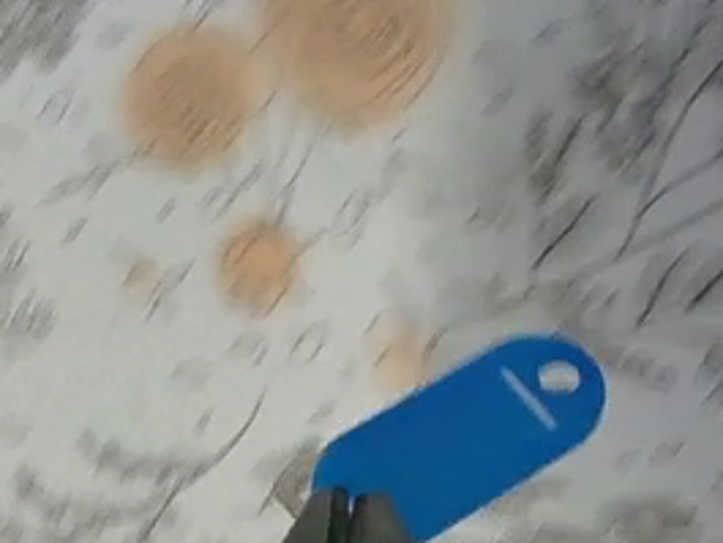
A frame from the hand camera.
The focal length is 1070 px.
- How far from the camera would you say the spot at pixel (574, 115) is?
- 0.207 m
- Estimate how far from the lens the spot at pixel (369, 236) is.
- 0.225 m
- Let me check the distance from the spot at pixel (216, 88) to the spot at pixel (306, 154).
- 0.024 m
